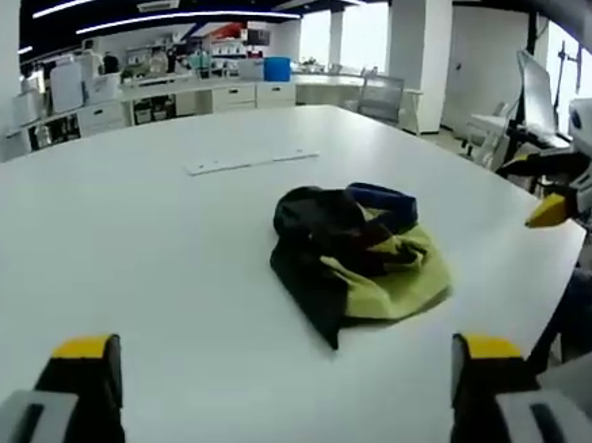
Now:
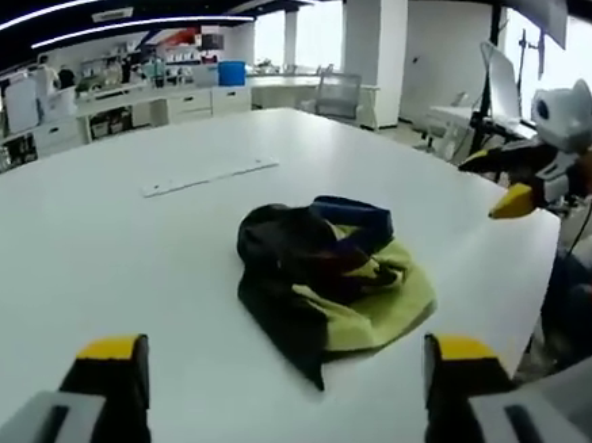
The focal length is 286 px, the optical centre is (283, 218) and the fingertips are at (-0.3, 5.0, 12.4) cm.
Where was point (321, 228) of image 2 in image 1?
[352, 209]
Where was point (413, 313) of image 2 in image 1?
[430, 293]
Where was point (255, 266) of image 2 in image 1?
[288, 237]
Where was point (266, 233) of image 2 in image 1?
[301, 210]
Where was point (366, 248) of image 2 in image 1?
[390, 227]
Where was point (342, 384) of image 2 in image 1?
[357, 349]
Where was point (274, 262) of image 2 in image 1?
[306, 234]
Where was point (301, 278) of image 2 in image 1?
[329, 250]
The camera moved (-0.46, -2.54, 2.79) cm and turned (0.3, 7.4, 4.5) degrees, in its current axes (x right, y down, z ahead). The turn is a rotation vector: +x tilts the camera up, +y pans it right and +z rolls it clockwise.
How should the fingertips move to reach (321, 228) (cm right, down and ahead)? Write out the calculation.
In image 1: (352, 209)
Lens distortion: small
With the camera's turn undone = (352, 209) rotated by (-0.3, -7.4, -4.5) degrees = (313, 207)
Parallax in y = 207 - 228 = -21 px
Pixels from centre = 207 - 218 = -11 px
Depth = (focal length * move down - pixels from centre * move ahead) / parallax = (286 * (-2.54) - (-11) * 2.79) / (-21) = (-726.44 - (-30.69)) / (-21) = -695.75 / (-21) = 33.1 cm
Right of the camera = (x - centre x) * depth / focal length = (321 - 283) * 33.1 / 286 = 4.4 cm
Down from the camera = (y - centre y) * depth / focal length = (228 - 218) * 33.1 / 286 = 1.2 cm
Offset = (right, down, depth) - fingertips = (4.4, 1.2, 33.1) - (-0.3, 5.0, 12.4) = (4.7, -3.8, 20.7) cm
Would the fingertips close on that exact spot? no
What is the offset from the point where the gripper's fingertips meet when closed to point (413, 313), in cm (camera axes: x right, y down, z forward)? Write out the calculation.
In image 1: (430, 293)
Lens distortion: too large to triangulate
Estimated depth ≈ 25.8 cm
Right of the camera ≈ 13.3 cm
Down from the camera ≈ 9.7 cm
Offset = (right, down, depth) - fingertips = (13.3, 9.7, 25.8) - (-0.3, 5.0, 12.4) = (13.6, 4.7, 13.4) cm
Would the fingertips close on that exact spot? no
